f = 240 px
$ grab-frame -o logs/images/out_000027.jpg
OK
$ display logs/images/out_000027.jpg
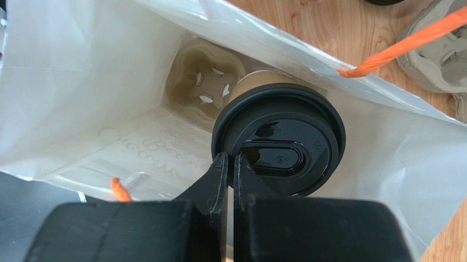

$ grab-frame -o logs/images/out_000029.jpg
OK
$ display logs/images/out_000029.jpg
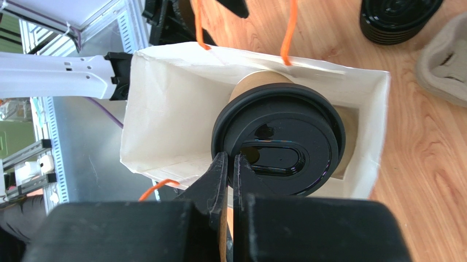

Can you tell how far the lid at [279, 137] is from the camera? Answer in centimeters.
13.7 cm.
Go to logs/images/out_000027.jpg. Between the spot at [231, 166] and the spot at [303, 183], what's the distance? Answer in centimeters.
5.3 cm.
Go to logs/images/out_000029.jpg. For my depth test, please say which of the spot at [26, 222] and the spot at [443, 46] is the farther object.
The spot at [26, 222].
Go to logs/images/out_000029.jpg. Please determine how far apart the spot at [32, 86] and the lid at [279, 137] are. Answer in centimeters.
37.9 cm.
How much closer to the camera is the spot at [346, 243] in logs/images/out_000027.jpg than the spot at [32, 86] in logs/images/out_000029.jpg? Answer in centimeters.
30.7 cm.
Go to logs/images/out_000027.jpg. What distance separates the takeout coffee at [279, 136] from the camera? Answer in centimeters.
13.7 cm.
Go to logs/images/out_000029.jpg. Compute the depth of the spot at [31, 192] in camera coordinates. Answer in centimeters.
74.9 cm.
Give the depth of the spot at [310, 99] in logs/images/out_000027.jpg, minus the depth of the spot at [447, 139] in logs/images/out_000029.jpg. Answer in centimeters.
-19.5 cm.
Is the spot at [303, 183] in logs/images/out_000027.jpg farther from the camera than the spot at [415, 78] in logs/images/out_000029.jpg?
No.
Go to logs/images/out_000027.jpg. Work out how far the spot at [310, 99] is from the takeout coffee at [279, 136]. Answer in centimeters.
2.9 cm.
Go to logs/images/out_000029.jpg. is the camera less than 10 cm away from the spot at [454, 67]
No.
